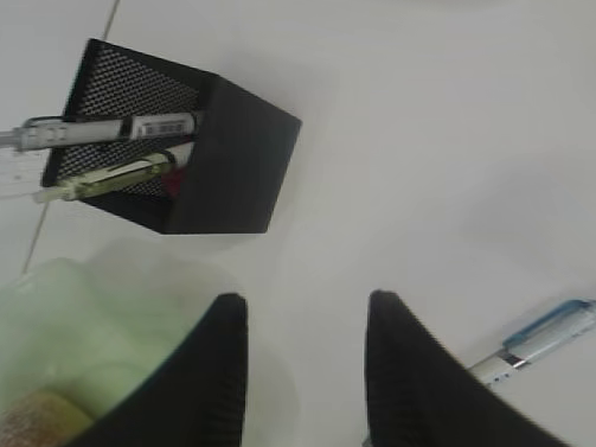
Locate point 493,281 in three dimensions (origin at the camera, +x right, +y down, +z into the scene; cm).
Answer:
(10.1, 3.0, 30.5)

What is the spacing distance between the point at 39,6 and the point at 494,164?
336 mm

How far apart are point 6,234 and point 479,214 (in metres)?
0.319

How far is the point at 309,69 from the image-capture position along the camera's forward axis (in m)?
0.344

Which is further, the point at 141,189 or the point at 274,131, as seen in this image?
the point at 274,131

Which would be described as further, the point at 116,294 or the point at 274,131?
the point at 116,294

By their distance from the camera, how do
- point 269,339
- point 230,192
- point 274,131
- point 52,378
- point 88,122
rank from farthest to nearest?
1. point 52,378
2. point 269,339
3. point 274,131
4. point 230,192
5. point 88,122

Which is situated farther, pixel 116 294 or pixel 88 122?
pixel 116 294

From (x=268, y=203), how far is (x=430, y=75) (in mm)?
117

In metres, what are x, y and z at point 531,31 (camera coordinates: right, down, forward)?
(0.123, -0.102, 0.305)

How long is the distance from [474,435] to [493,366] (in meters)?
0.240

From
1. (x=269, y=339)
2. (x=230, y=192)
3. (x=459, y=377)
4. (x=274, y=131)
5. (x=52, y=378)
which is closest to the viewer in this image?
(x=459, y=377)

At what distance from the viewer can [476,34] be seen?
31.4cm

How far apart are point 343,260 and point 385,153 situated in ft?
0.213

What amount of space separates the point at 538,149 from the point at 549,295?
0.074 m

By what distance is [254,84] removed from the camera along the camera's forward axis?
35.6 cm

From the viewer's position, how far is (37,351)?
378mm

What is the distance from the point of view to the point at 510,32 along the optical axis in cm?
30.8

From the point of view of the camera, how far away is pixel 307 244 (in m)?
0.339

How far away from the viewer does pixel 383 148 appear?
0.327m

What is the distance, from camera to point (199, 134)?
0.245 m

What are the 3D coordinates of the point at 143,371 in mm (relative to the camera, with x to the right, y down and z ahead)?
(-95, 91, 367)

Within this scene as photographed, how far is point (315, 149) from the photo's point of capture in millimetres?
341
